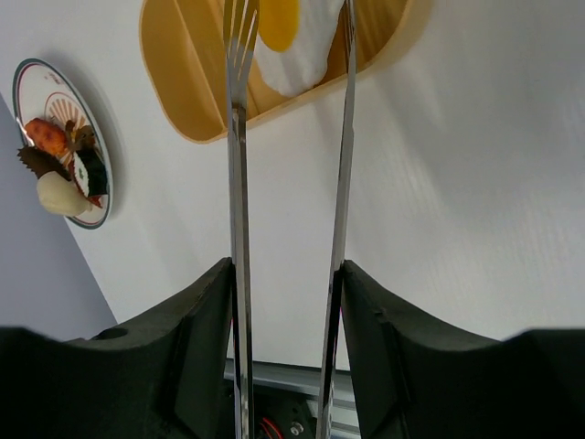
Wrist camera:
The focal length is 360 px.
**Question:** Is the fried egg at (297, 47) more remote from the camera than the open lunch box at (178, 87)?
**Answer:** no

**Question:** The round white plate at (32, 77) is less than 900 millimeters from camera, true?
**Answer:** yes

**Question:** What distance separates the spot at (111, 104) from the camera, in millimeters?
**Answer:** about 364 millimeters

